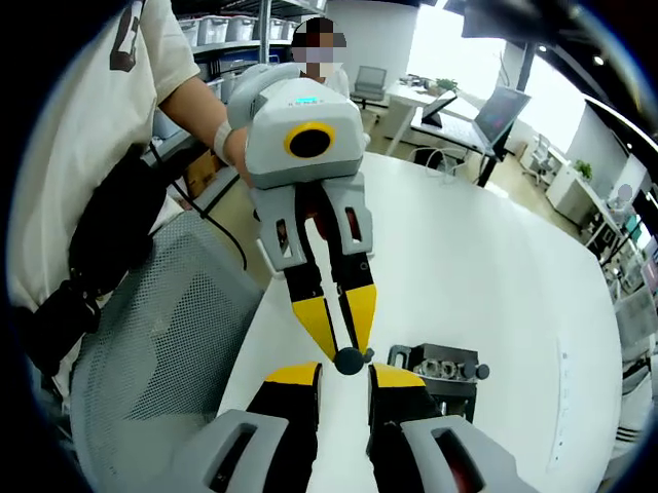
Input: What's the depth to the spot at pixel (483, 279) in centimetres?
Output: about 33.3 cm
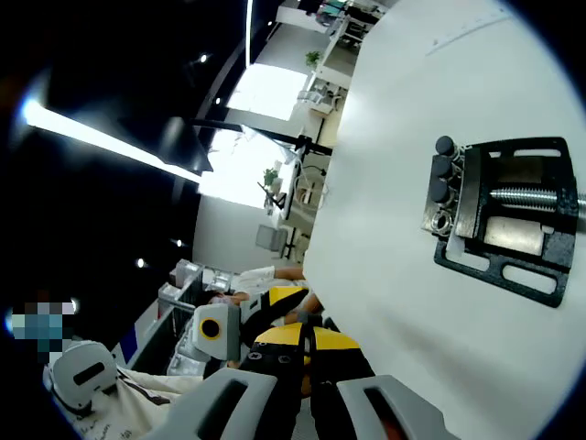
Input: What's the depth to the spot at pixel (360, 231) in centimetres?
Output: about 36.3 cm
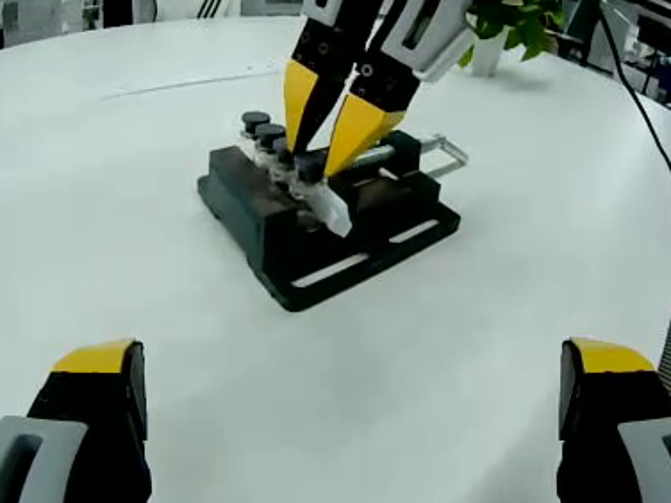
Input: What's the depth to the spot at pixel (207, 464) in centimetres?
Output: about 13.0 cm
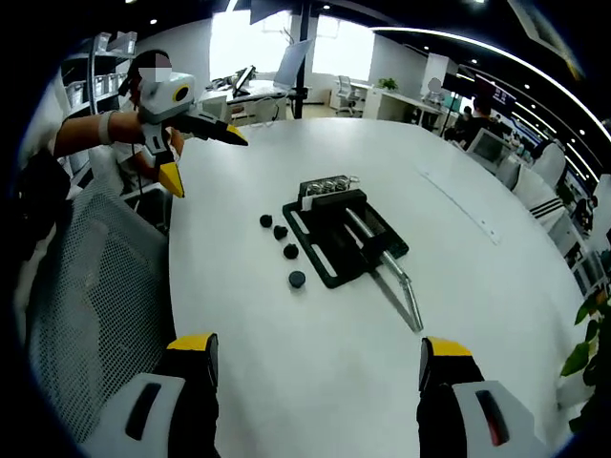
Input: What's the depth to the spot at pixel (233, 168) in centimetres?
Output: about 38.0 cm
